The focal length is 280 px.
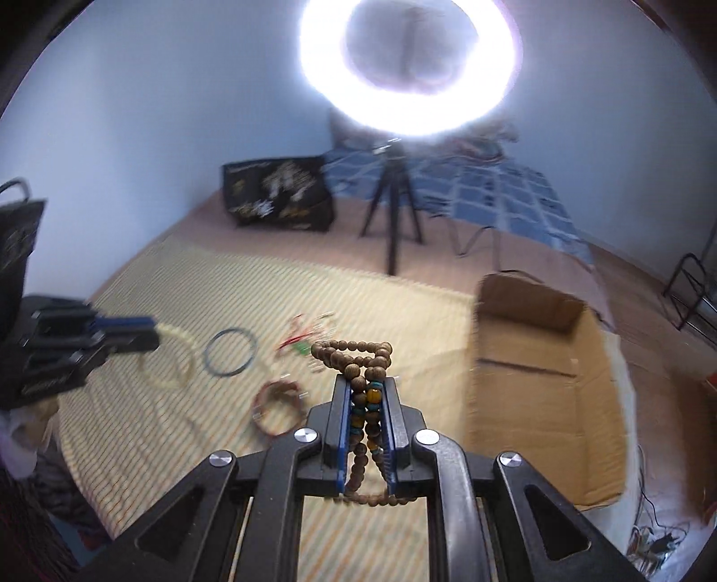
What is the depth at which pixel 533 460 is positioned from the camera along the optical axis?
202mm

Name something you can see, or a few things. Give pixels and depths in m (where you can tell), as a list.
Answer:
- bedspread (156, 403): 0.249 m
- pale bead bracelet (172, 358)
- bangle (231, 351)
- wooden bead strand (354, 354)
- cardboard box (538, 358): 0.287 m

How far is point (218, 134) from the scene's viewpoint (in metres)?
0.58

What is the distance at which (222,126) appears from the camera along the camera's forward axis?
573mm

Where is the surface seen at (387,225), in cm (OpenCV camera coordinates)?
(5.4, -17.2, 53.3)

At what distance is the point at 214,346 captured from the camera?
311 millimetres

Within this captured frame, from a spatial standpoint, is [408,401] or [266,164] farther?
[266,164]

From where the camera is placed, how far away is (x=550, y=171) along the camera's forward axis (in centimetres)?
114.7

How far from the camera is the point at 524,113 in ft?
3.27

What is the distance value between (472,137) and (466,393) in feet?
3.39

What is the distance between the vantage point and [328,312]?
0.35 metres

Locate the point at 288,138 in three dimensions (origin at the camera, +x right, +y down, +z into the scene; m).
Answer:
(-0.263, -0.634, 0.844)

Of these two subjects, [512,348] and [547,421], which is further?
[512,348]

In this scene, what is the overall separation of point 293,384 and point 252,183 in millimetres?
406

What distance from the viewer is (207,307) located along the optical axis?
14.16 inches

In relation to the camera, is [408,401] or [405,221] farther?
[405,221]

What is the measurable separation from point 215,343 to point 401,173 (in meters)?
0.34

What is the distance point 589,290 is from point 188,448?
0.68m
